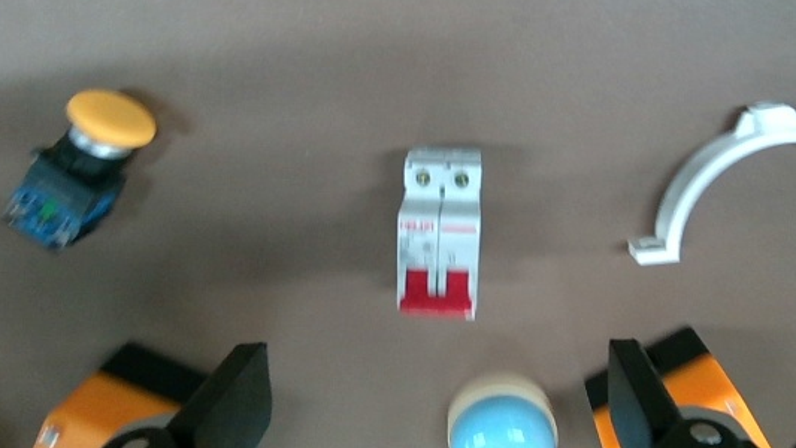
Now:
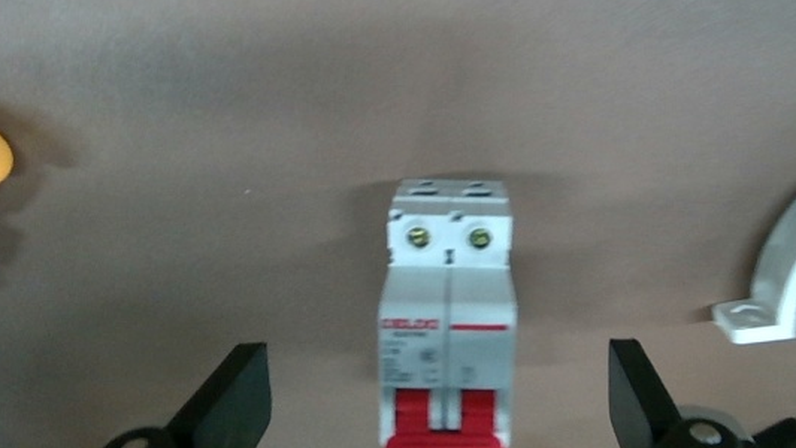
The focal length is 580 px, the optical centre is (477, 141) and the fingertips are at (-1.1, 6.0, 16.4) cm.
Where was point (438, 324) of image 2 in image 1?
[433, 227]
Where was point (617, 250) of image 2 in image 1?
[559, 199]
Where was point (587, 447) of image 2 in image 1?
[541, 343]
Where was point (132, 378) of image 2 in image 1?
[221, 287]
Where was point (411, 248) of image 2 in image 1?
[418, 186]
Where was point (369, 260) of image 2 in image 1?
[391, 203]
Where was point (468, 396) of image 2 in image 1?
[451, 275]
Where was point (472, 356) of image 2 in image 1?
[454, 246]
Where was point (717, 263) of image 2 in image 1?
[629, 210]
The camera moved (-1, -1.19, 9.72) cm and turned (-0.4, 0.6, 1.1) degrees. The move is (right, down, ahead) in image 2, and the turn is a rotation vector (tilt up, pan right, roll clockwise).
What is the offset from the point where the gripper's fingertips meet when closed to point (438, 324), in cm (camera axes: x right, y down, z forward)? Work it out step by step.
In image 1: (433, 227)
Lens distortion: small
With the camera's turn undone = (433, 227) rotated by (0.4, -0.6, -1.1) degrees = (429, 224)
Shift in y = 224 - 324 = -100 px
Pixels from centre = 224 - 141 = 83 px
Depth = (focal length * move down - pixels from centre * move ahead) / shift = (580 * (-1.19) - 83 * 9.72) / (-100) = (-690.2 - 806.76) / (-100) = -1496.96 / (-100) = 15.0 cm
Right of the camera = (x - centre x) * depth / focal length = (438 - 477) * 15.0 / 580 = -1.0 cm
Down from the camera = (y - centre y) * depth / focal length = (324 - 141) * 15.0 / 580 = 4.7 cm
Offset = (right, down, depth) - fingertips = (-1.0, 4.7, 15.0) - (-1.1, 6.0, 16.4) = (0.1, -1.3, -1.4) cm
Between the fingers? maybe
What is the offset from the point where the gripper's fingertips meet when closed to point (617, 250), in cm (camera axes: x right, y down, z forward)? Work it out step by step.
In image 1: (559, 199)
Lens distortion: small
With the camera's turn undone = (559, 199) rotated by (0.4, -0.6, -1.1) degrees = (554, 193)
Shift in x = 554 - 617 = -63 px
Pixels from centre = 554 - 477 = 77 px
Depth = (focal length * move right - pixels from centre * move ahead) / shift = (580 * (-1) - 77 * 9.72) / (-63) = (-580 - 748.44) / (-63) = -1328.44 / (-63) = 21.1 cm
Right of the camera = (x - centre x) * depth / focal length = (617 - 477) * 21.1 / 580 = 5.1 cm
Down from the camera = (y - centre y) * depth / focal length = (250 - 141) * 21.1 / 580 = 4.0 cm
Offset = (right, down, depth) - fingertips = (5.1, 4.0, 21.1) - (-1.1, 6.0, 16.4) = (6.2, -2.0, 4.7) cm
Between the fingers? no
